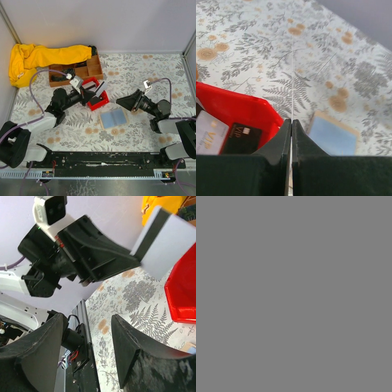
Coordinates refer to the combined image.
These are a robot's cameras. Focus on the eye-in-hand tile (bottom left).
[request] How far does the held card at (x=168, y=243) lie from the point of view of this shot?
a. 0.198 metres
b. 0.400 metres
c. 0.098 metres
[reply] a
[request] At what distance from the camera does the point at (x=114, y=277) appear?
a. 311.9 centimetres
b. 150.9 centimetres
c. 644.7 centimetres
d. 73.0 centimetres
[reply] d
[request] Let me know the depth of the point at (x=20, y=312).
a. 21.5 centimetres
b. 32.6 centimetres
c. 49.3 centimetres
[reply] c
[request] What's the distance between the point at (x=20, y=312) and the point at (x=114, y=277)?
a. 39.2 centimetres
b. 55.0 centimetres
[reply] a
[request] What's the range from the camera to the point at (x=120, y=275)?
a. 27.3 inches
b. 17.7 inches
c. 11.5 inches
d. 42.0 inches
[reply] a
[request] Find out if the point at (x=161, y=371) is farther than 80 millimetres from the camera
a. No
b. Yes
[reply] a
